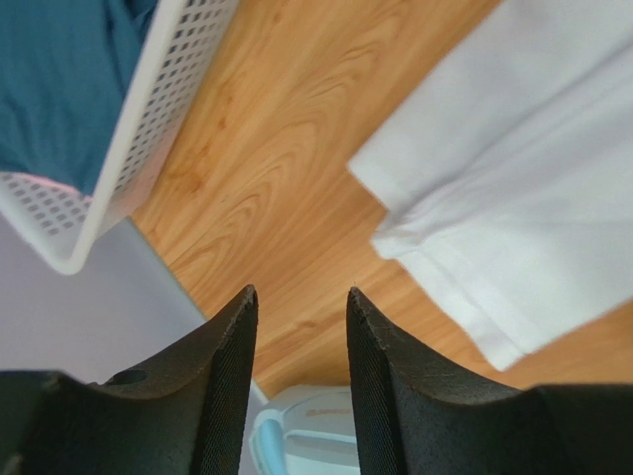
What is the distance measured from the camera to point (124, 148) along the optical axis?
0.277m

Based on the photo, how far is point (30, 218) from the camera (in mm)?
379

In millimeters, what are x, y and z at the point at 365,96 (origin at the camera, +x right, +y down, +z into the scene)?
(33, -96, 294)

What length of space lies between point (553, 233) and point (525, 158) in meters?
0.049

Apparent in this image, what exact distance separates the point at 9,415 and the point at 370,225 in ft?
0.990

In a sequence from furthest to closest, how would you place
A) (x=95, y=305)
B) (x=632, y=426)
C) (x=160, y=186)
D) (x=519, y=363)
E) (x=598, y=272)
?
(x=95, y=305), (x=160, y=186), (x=519, y=363), (x=598, y=272), (x=632, y=426)

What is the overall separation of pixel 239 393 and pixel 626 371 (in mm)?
272

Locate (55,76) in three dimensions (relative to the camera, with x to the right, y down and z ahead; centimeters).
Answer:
(-21.9, -13.5, 34.9)

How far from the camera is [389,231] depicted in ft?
1.045

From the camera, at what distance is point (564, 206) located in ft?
0.842

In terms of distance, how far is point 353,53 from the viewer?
28.9 centimetres

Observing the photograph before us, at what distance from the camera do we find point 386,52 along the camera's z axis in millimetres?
278

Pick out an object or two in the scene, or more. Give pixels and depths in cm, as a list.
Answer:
- white t-shirt [570, 168]: 24.9 cm

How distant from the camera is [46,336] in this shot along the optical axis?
0.419m

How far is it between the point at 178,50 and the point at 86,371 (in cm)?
33.4

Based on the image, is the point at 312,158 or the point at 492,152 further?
the point at 312,158

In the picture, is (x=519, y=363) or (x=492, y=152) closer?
(x=492, y=152)

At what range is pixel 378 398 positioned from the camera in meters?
0.084
